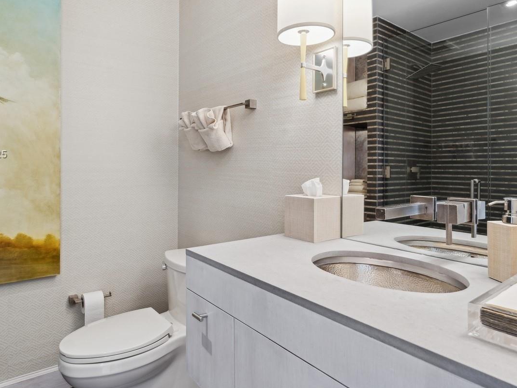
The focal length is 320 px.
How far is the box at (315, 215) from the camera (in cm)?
117.3
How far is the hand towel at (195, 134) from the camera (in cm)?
193.3
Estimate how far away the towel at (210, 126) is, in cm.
176.1
